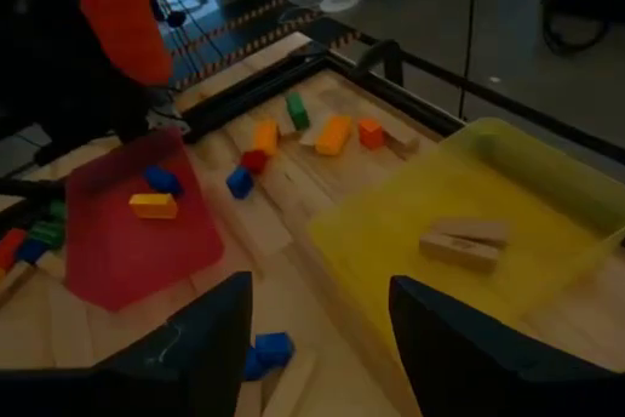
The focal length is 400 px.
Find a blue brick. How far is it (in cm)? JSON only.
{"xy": [160, 182], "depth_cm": 57.8}
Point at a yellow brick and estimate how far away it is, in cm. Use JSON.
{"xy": [153, 207], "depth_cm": 55.6}
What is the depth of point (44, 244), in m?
0.59
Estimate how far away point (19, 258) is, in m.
0.58
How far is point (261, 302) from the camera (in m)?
0.45
